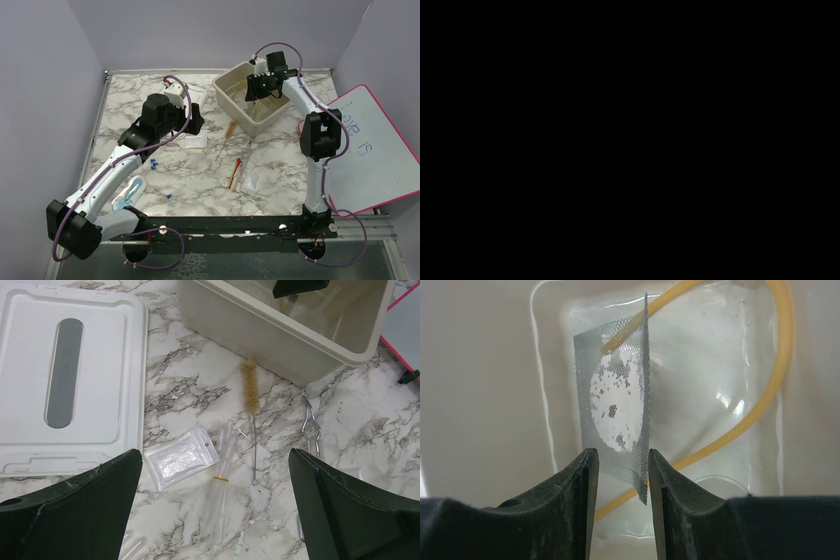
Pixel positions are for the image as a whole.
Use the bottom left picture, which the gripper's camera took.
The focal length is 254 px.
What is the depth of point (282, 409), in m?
0.431
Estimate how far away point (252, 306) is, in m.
0.295
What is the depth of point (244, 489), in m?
0.382
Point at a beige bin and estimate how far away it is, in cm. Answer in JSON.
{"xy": [241, 321], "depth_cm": 33.8}
